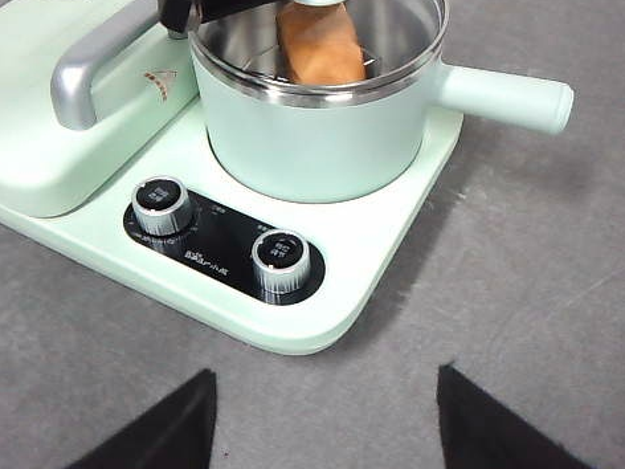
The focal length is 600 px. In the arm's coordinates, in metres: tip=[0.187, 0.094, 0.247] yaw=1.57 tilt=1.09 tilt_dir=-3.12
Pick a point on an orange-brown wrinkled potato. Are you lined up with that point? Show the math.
Orange-brown wrinkled potato: pixel (319, 45)
Where the gripper would land if lowered vertically: below the image
Gap right in the image ≈ -0.009 m
Gap up in the image ≈ 0.265 m
Image right, in the arm's axes = (cos(yaw), sin(yaw)) = (cos(1.57), sin(1.57)) = (0.001, 1.000)
Image up, in the arm's axes = (-sin(yaw), cos(yaw)) = (-1.000, 0.001)
Move = gap right · image right + gap up · image up = -0.009 · (0.001, 1.000) + 0.265 · (-1.000, 0.001) = (-0.265, -0.009) m
Target = tip + move = (0.187, 0.094) + (-0.265, -0.009) = (-0.078, 0.085) m
Length of the move = √((-0.265)² + (-0.009)²) = 0.265 m
Lined up (within 0.02 m)? 0.265 ≥ 0.02, so no
